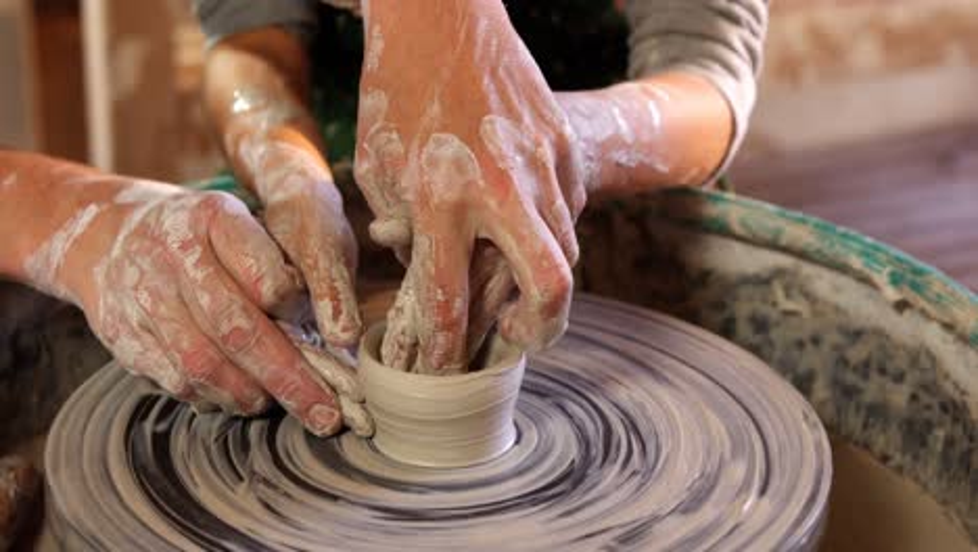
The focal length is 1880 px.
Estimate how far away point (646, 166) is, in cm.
130.3
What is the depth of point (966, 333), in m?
1.194
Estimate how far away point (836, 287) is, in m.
1.305
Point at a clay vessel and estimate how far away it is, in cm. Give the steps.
Position in the image: (441, 406)
Opposite edges: (366, 404), (513, 410)
Apparent span = √((513 − 366)² + (410 − 404)²) = 147 px
Physical span ≈ 8.5 cm
Depth = focal length × physical span ÷ apparent span = 1880 × 8.5 ÷ 147 = 108.7 cm
